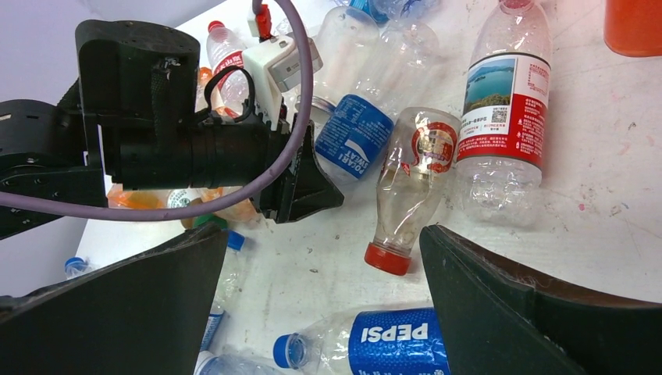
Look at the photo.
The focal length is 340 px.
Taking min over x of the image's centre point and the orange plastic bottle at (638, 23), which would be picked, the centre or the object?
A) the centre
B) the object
A
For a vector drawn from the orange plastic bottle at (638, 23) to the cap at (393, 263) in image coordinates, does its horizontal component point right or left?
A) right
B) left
B
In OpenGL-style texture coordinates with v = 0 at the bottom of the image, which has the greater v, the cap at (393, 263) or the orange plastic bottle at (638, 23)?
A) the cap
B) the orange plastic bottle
B
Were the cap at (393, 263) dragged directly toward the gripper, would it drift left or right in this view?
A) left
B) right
A
